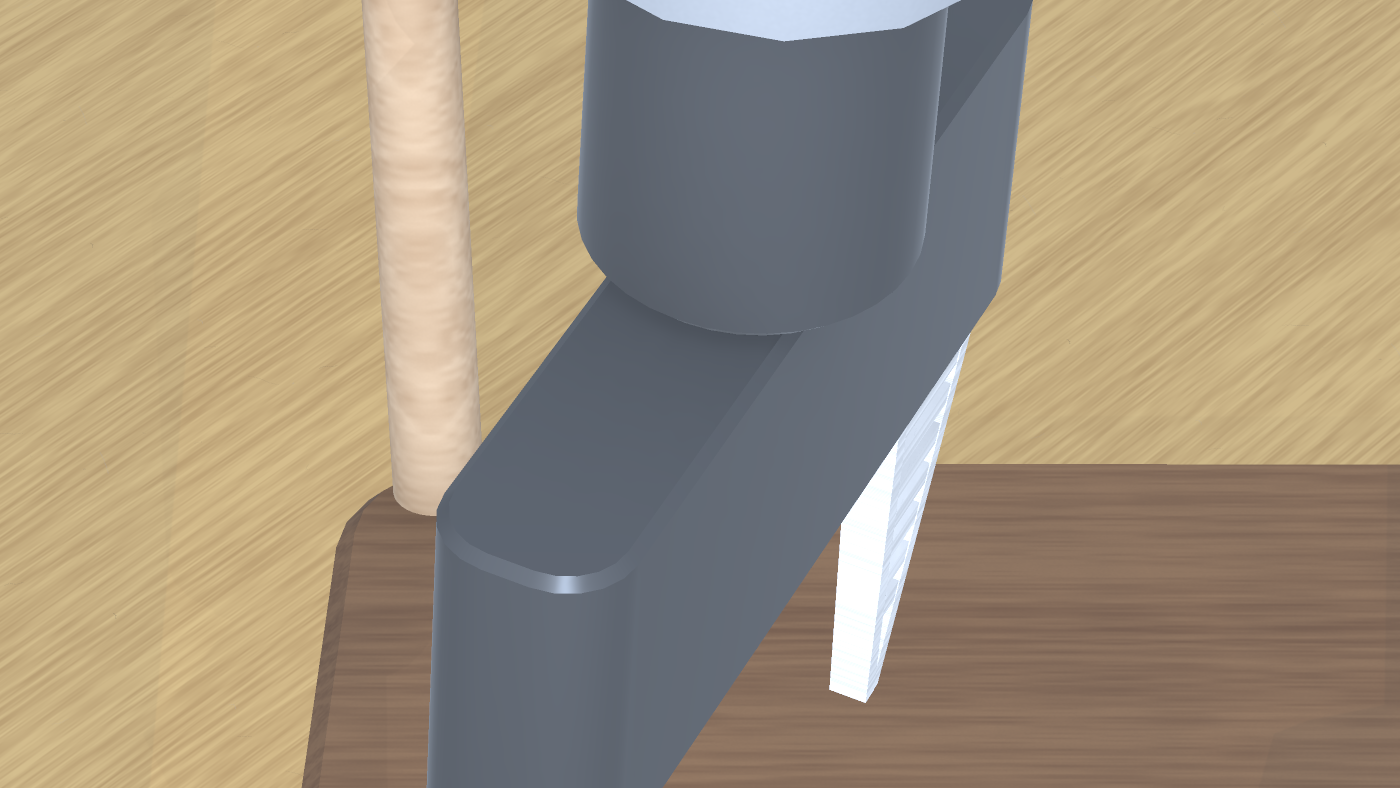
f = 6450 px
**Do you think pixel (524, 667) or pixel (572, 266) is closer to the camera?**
Pixel (524, 667).

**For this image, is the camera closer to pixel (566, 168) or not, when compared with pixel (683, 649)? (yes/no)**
No.

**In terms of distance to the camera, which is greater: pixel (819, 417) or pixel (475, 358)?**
Pixel (475, 358).

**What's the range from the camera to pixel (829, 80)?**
Roughly 81.5 centimeters.

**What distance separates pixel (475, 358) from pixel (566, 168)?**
Roughly 103.3 centimeters.

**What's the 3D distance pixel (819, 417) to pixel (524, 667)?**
Roughly 7.1 centimeters.

